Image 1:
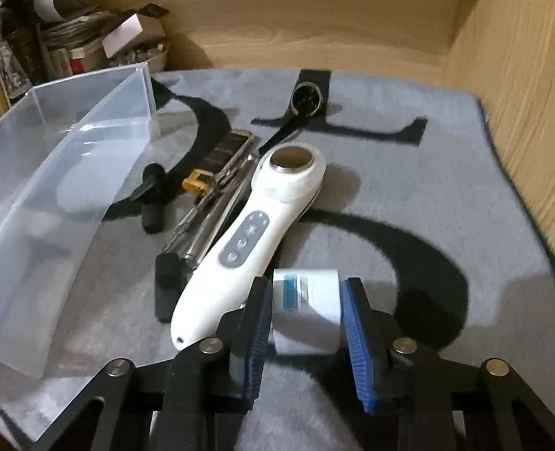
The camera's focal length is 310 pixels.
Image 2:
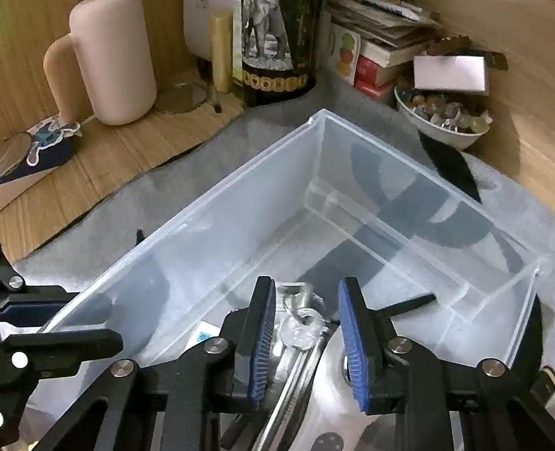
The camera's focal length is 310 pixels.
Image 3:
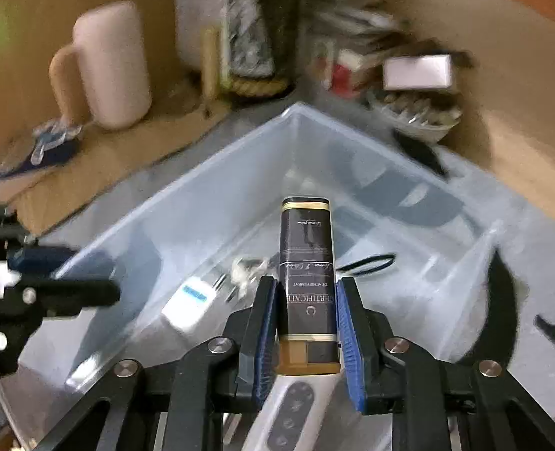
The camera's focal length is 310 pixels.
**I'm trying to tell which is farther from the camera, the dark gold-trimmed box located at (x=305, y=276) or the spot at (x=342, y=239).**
Farther: the spot at (x=342, y=239)

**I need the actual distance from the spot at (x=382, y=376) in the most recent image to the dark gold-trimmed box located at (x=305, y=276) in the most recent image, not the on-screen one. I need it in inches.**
The distance is about 2.1 inches.

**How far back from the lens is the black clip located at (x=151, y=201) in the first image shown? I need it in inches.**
Around 8.1 inches.

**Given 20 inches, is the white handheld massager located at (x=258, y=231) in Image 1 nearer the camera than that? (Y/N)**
Y.

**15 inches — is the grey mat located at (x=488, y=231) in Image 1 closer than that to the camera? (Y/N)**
Y.

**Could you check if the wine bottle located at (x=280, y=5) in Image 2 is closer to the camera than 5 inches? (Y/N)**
N.

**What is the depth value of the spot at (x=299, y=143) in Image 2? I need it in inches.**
About 6.9 inches from the camera.

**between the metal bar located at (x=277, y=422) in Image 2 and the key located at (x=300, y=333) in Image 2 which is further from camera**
The key, by depth.

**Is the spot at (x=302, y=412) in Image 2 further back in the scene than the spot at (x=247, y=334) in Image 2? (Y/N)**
Y.

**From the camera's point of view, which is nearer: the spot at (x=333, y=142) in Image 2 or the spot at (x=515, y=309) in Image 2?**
The closer one is the spot at (x=515, y=309) in Image 2.

